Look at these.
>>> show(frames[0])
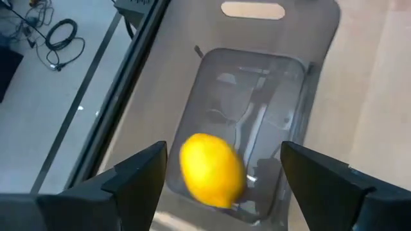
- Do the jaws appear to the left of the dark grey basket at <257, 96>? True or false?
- True
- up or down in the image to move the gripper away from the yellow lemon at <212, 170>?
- Up
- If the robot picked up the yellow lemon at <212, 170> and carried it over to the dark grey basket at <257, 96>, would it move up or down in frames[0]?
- Up
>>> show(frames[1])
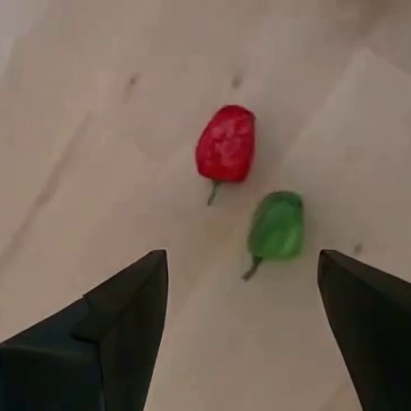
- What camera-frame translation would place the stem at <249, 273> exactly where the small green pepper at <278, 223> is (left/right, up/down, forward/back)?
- Right 0.009 m / up 0.025 m / back 0.025 m
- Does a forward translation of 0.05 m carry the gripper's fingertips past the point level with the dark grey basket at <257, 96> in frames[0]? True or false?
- False
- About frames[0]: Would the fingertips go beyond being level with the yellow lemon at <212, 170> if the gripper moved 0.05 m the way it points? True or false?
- True
